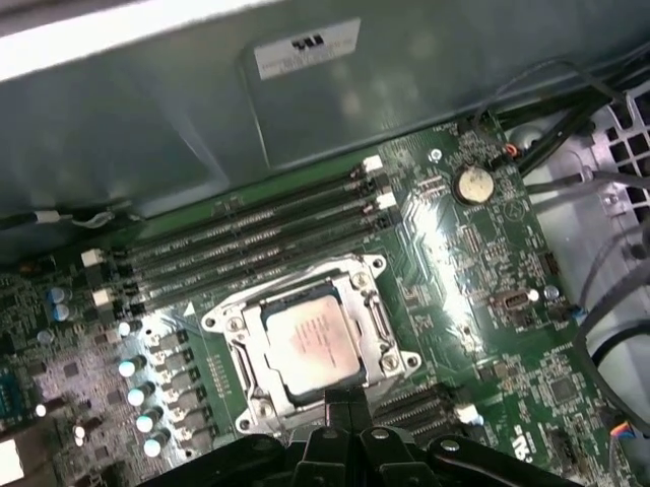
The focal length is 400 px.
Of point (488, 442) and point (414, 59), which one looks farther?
point (488, 442)

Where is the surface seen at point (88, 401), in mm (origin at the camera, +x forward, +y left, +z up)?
(204, 120, -79)

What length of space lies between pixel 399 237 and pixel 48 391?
200mm

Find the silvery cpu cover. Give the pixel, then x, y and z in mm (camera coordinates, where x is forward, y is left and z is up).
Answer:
[379, 323], at (211, -30, -40)

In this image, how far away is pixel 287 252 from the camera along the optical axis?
215mm

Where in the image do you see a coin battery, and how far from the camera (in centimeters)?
[472, 184], 22.1 centimeters

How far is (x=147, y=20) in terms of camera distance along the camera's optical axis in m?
0.071

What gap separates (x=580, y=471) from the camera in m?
0.217

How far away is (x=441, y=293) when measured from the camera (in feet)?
0.725

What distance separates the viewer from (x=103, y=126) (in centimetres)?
11.6

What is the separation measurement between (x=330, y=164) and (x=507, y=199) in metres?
0.102

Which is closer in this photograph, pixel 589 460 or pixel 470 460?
pixel 470 460

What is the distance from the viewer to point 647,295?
9.51 inches

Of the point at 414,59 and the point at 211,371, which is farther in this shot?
the point at 211,371

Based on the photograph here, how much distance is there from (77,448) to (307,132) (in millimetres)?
195

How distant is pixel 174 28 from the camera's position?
71 mm

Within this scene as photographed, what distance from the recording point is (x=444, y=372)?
21.7 cm

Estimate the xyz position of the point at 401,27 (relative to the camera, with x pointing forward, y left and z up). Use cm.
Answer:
(11.8, -2.3, 6.5)

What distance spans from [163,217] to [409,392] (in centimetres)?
16.2
